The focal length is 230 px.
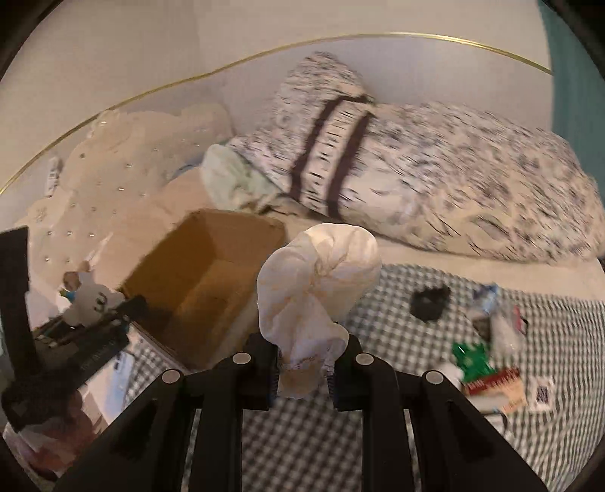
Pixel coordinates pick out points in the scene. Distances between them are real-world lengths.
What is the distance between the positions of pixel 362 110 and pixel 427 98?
0.615 metres

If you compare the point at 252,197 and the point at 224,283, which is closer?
the point at 224,283

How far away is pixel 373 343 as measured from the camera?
0.349m

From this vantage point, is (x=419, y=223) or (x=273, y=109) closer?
(x=419, y=223)

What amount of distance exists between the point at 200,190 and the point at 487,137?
2.828 ft

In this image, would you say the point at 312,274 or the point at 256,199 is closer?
the point at 312,274

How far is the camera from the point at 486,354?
273mm

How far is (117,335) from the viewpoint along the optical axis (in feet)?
0.371

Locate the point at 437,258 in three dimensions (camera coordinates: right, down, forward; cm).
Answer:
(29.9, 1.0, 45.7)

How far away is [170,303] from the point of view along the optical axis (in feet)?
1.421

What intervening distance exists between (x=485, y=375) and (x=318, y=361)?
33.1cm

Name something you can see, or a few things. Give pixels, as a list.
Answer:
- bunched cream cloth (318, 288)

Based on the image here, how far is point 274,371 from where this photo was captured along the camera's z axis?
7.6 centimetres

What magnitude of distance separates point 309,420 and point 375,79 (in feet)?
4.167

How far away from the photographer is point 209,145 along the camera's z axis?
1.300 meters

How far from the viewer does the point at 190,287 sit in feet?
1.579

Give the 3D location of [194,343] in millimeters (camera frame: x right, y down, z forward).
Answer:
(-205, 170, 389)

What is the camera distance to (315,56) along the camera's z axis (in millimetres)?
679
